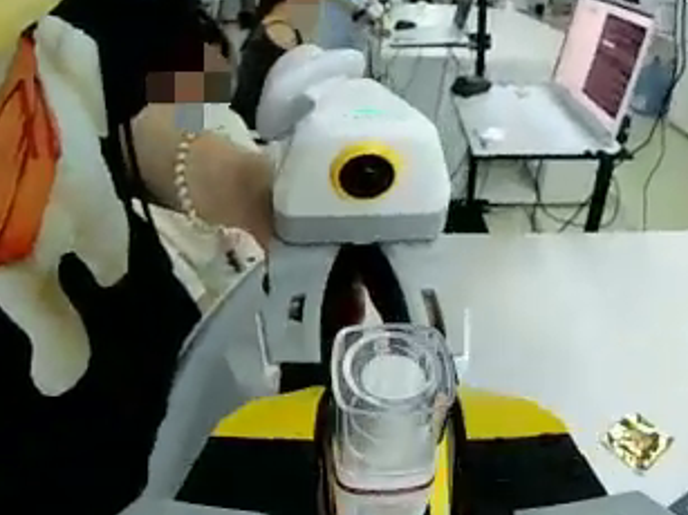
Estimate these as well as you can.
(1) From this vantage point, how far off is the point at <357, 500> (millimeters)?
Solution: Approx. 118 millimeters.
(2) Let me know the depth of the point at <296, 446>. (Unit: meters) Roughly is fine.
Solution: Approx. 0.09 meters.
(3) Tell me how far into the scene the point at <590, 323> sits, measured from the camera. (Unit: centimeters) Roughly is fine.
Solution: Approx. 56 centimeters.
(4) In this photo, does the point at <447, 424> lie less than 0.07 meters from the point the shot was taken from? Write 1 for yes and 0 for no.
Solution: 0
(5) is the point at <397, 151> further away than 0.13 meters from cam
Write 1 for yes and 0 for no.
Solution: 1
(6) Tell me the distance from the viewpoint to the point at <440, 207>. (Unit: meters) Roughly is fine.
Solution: Approx. 0.21 meters.
